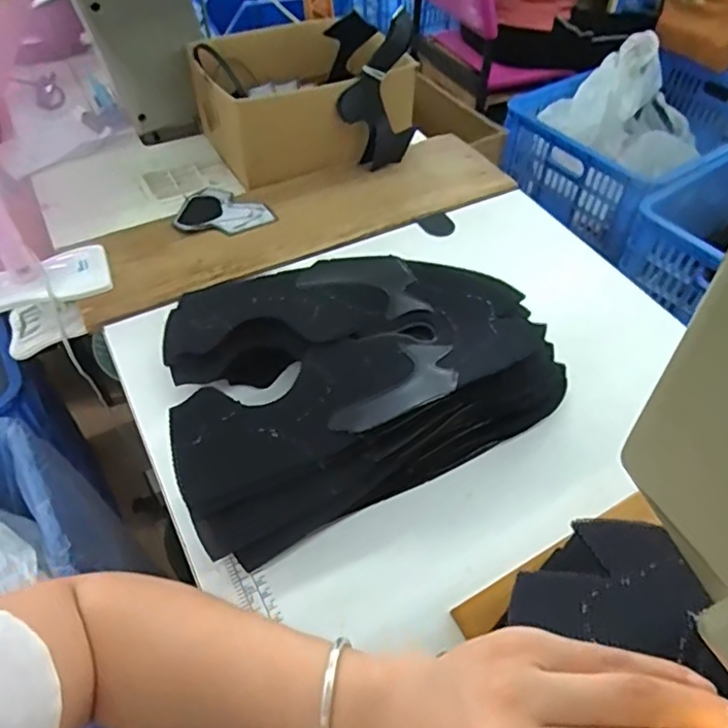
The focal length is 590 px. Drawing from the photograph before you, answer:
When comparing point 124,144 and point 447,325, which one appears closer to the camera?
point 447,325

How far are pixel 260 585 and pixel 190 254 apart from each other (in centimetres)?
42.0

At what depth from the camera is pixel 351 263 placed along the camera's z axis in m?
0.57

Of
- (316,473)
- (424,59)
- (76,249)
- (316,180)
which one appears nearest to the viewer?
(316,473)

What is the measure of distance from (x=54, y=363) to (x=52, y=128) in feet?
2.51

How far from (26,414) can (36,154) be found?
388 millimetres

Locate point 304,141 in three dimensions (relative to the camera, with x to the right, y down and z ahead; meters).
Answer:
(-0.079, -0.297, 0.793)

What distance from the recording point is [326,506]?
45.1 centimetres

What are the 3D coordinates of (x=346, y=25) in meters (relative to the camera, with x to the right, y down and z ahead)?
(-0.022, -0.434, 0.760)

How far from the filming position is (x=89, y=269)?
679mm

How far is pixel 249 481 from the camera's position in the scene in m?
0.46

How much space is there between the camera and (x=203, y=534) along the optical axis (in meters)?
0.45

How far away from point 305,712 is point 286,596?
14.9 cm

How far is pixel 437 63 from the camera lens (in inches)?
76.27

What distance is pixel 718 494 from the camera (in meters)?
0.13

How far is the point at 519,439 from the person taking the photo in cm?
54.3

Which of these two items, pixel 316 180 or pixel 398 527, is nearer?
pixel 398 527

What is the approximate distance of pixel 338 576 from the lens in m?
0.46

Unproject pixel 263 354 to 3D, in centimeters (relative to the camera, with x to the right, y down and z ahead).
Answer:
(-9.2, -0.9, 54.1)

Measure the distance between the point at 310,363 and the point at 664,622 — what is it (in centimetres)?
32.0

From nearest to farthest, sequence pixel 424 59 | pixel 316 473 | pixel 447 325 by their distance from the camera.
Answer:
pixel 316 473
pixel 447 325
pixel 424 59

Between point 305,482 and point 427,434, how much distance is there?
101 mm

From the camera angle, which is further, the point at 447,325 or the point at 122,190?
the point at 122,190
